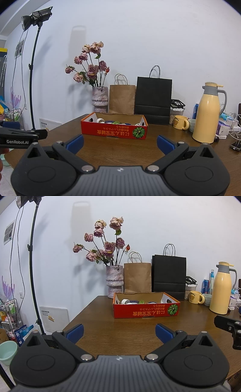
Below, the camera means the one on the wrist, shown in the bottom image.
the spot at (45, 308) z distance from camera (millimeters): 1067
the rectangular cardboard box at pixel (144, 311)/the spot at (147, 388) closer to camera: spot at (147, 388)
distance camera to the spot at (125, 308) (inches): 19.7
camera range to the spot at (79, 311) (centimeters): 103.0
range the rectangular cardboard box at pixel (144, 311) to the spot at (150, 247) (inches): 22.3
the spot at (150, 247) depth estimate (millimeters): 813
